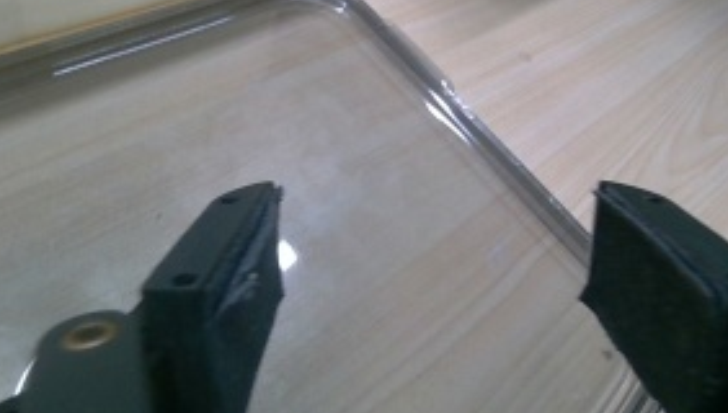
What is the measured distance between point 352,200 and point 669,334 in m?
0.117

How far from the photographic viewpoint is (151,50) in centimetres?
18.7

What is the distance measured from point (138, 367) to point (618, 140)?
0.763 ft

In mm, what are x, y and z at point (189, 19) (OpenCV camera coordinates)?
(-61, -66, 197)

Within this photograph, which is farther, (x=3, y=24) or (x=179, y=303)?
(x=3, y=24)

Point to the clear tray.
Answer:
(442,109)

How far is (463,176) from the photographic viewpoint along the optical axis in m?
0.203

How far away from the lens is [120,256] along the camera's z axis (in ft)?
0.500

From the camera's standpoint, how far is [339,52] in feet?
0.700

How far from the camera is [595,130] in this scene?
0.242 m

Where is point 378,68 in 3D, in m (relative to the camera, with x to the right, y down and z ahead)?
(0.006, -0.054, 0.216)

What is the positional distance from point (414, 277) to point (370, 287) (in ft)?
0.050

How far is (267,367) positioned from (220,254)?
0.083 meters

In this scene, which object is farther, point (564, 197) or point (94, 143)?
point (564, 197)

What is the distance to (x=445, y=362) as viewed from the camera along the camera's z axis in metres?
0.167

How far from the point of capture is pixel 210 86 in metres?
0.187

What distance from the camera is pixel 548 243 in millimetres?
200

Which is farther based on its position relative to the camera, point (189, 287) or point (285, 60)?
point (285, 60)
